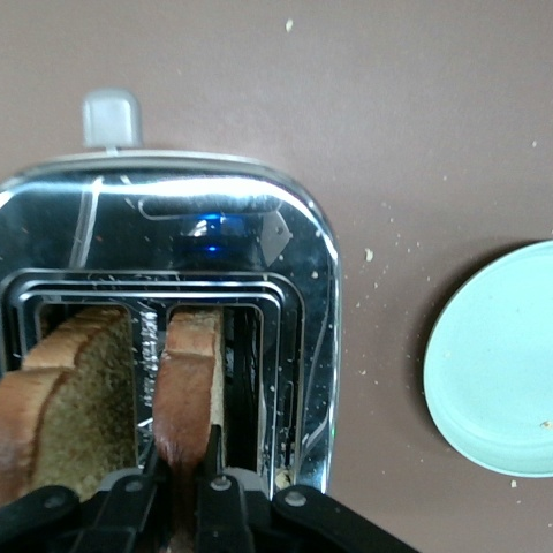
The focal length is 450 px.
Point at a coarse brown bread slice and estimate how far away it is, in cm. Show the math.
Location: (190, 383)
Endpoints: (153, 429), (209, 429)
Size in the image = 209 - 153 = 56 px
True size ≈ 1.8 cm
Depth = focal length · true size / size in the image = 450 · 1.8 / 56 = 14.5 cm
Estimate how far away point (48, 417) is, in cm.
14.9
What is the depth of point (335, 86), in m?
0.321
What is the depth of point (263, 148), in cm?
33.2
